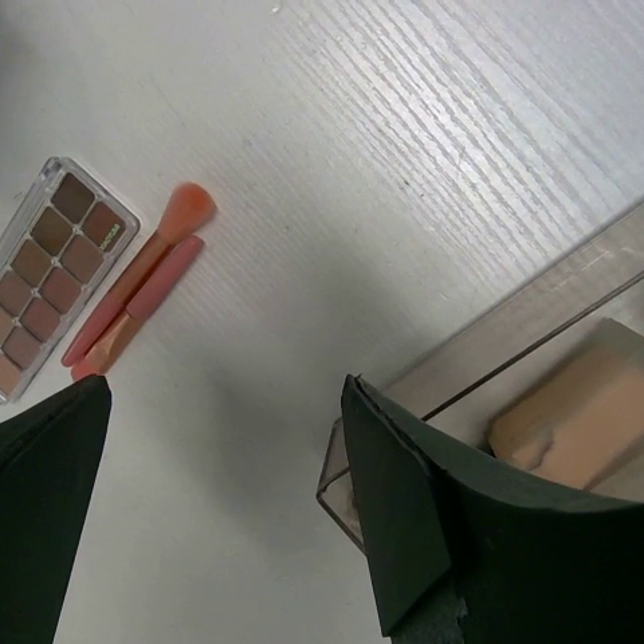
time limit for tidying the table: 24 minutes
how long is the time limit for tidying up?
24 minutes
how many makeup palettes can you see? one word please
one
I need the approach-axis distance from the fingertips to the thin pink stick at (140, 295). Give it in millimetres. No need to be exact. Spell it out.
Eighty-nine millimetres
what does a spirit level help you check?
it shows whether a surface is level or plumb.
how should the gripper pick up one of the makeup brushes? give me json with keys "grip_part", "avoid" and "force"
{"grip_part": "handle", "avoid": "bristles", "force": "gentle"}
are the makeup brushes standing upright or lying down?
they're lying flat on the white surface.
